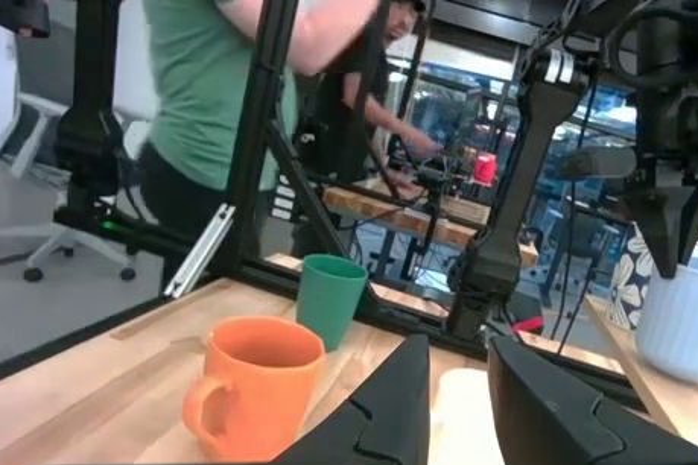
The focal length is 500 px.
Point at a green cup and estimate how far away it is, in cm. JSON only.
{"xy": [332, 278], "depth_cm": 55.5}
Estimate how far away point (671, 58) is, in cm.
35.3
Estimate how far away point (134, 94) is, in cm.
341.7
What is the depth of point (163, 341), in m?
0.517
